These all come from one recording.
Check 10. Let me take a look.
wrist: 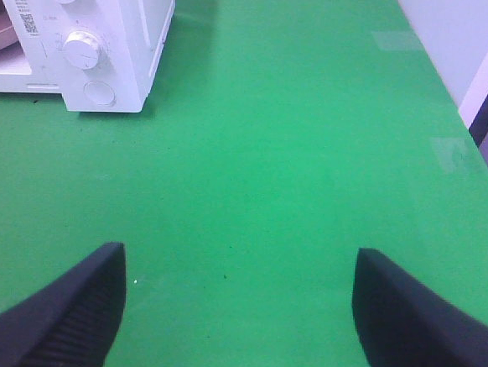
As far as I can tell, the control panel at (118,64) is 18.4 in from the camera.
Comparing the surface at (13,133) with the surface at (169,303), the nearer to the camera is the surface at (169,303).
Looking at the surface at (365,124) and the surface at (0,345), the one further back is the surface at (365,124).
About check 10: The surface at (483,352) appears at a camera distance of 2.9 in.
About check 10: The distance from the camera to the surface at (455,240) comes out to 17.0 in.
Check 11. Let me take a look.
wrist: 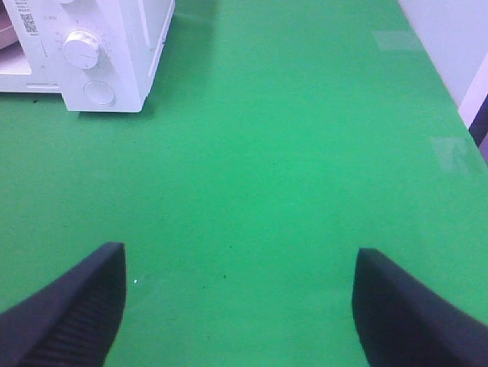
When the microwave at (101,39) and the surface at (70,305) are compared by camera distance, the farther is the microwave at (101,39).
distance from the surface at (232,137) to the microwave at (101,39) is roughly 7.3 in
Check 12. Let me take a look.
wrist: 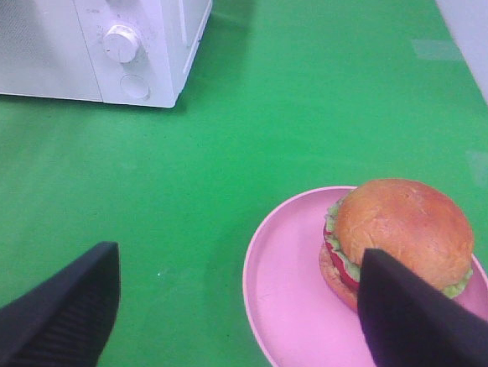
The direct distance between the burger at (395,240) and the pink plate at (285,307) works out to 4.7 in.
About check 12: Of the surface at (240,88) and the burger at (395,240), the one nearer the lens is the burger at (395,240).
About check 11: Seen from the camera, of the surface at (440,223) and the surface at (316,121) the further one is the surface at (316,121).
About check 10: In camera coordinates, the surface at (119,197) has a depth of 18.1 in.
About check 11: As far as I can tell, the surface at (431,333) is 3.3 in from the camera.
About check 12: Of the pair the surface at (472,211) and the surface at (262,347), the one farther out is the surface at (472,211).
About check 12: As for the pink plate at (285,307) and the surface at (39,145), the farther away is the surface at (39,145).
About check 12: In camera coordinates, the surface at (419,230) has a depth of 13.0 in.
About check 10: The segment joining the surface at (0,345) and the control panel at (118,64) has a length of 17.3 in.
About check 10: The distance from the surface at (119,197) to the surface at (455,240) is 13.9 in.
